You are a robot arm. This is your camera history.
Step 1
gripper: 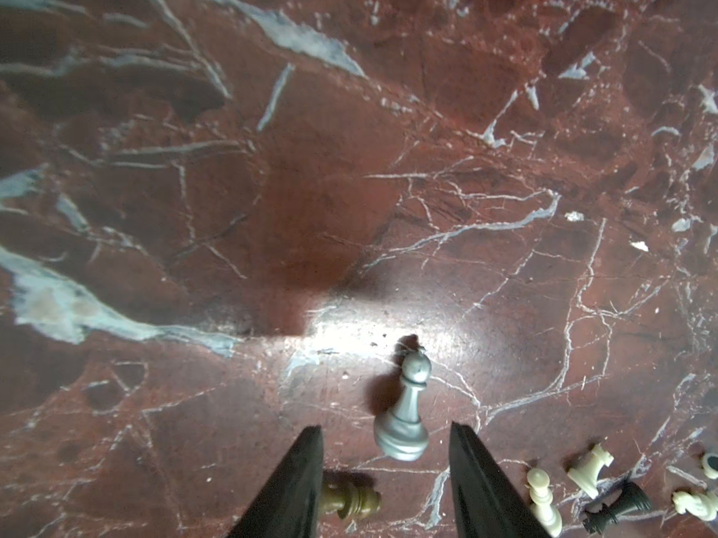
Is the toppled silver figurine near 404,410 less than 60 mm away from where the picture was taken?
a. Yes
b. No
b

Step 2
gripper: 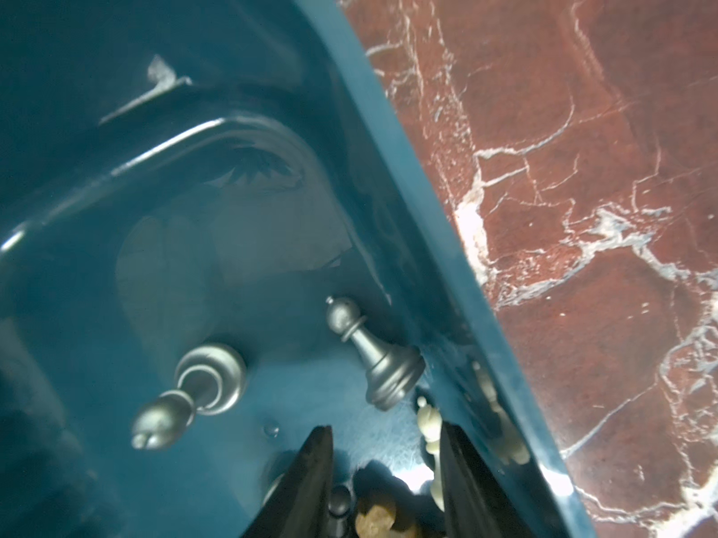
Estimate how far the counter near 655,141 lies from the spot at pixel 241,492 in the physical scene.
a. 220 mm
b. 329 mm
a

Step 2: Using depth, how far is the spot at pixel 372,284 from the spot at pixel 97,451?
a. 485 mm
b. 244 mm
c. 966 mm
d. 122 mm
d

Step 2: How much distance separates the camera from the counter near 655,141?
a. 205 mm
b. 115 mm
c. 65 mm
b

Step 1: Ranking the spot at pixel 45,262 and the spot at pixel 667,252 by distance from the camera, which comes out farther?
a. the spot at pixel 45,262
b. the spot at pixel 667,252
b

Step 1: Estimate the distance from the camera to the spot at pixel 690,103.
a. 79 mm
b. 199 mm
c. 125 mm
c

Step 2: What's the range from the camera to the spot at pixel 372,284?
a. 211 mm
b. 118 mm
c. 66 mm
b

